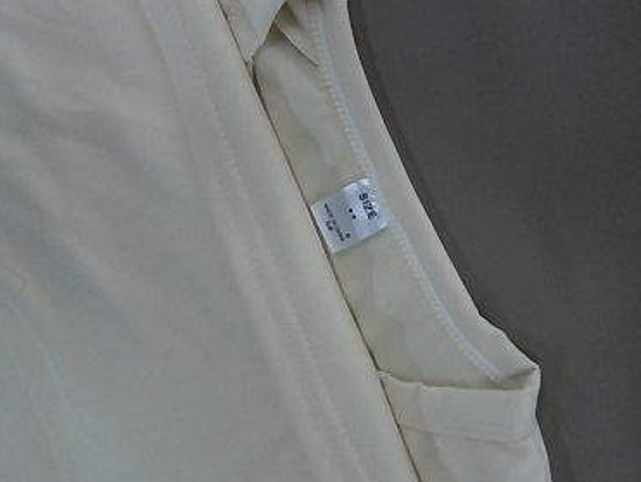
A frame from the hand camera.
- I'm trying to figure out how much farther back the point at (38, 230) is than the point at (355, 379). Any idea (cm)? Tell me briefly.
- About 5.8 cm further away.
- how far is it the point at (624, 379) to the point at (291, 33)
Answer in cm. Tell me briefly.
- Roughly 16.9 cm.
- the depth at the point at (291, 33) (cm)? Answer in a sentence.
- It's roughly 29.0 cm from the lens.
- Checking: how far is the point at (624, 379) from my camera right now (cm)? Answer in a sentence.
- It's 26.7 cm away.
